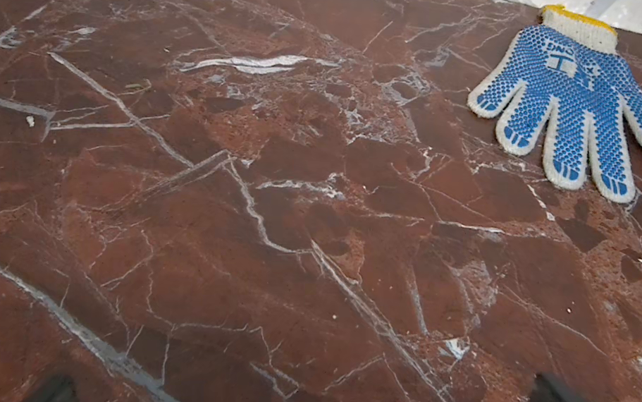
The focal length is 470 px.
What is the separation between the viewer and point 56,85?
30.7 centimetres

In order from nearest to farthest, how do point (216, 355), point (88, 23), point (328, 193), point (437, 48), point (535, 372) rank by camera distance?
point (216, 355) → point (535, 372) → point (328, 193) → point (88, 23) → point (437, 48)

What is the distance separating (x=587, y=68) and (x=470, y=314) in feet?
0.906

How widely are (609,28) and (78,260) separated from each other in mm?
491

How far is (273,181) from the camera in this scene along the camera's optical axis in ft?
0.986

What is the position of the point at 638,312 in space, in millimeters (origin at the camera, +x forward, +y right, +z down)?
(300, 187, 59)

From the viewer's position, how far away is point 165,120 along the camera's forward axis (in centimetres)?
31.0

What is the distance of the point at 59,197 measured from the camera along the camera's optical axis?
266mm

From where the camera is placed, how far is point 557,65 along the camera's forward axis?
41.9 cm

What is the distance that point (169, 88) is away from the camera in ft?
1.071

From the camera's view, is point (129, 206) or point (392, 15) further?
point (392, 15)

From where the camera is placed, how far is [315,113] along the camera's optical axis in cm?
33.9

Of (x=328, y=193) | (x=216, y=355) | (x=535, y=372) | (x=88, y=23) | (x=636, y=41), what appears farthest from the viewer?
(x=636, y=41)

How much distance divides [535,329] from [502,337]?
22mm

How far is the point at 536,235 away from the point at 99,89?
1.000 feet

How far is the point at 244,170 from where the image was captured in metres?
0.301

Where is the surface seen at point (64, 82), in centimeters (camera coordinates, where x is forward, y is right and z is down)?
(31.1, -17.6, -7.6)

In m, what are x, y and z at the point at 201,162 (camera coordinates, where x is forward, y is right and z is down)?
(0.298, -0.076, -0.024)

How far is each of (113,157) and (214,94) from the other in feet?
0.272

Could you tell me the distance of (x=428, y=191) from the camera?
1.054 ft

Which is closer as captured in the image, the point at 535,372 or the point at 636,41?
the point at 535,372

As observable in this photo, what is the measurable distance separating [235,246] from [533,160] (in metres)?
0.228

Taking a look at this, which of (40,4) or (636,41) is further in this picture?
(636,41)
